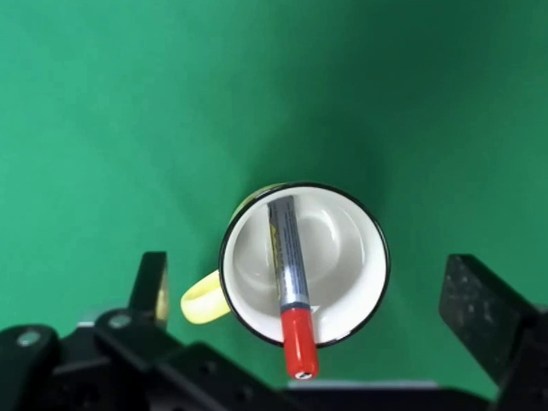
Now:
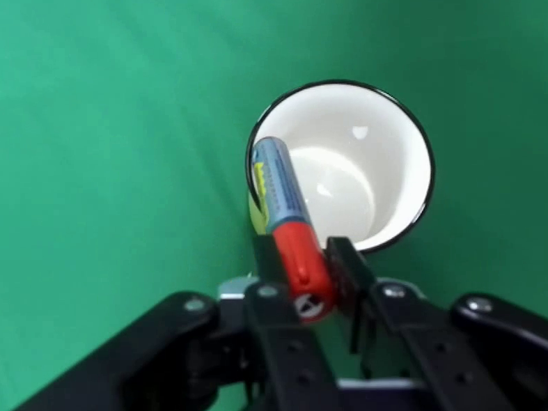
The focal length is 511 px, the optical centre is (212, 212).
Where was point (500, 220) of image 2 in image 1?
[423, 226]
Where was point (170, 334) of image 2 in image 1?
on the gripper
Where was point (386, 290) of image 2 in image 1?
on the gripper
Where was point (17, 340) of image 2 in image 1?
out of view
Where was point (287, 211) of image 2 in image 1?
moved
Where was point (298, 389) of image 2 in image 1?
on the gripper
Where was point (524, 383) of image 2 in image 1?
on the gripper
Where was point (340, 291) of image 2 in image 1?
on the gripper
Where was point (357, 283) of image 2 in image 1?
on the gripper
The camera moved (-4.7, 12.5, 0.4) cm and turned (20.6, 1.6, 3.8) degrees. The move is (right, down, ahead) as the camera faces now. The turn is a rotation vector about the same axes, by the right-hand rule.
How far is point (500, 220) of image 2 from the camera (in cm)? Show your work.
In image 1: (423, 226)
Lens distortion: small
Without the rotation = (423, 226) rotated by (-20.6, -1.6, -3.8) degrees = (428, 404)
Disparity in y = 404 - 220 = 184 px
Pixels from centre = 404 - 212 = 192 px
Depth = (focal length × move down - pixels from centre × move ahead) / disparity = (511 × 12.5 - 192 × 0.4) / 184 = (6387.5 - 76.8) / 184 = 6310.7 / 184 = 34.3 cm
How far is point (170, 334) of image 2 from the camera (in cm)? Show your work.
In image 1: it moves with the camera, so can't triangulate
Depth ≈ 10.9 cm
